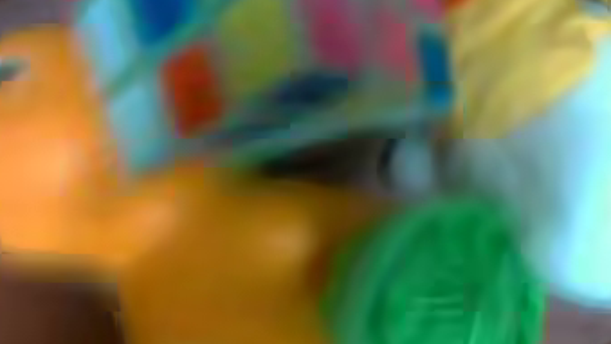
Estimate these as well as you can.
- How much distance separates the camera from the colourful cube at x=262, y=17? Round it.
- 11 centimeters
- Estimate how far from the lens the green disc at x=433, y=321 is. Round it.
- 13 centimeters
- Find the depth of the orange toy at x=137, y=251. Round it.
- 15 centimeters
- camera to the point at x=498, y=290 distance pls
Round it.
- 13 centimeters
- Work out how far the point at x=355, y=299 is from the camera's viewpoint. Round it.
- 13 centimeters
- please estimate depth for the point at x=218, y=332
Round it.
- 15 centimeters
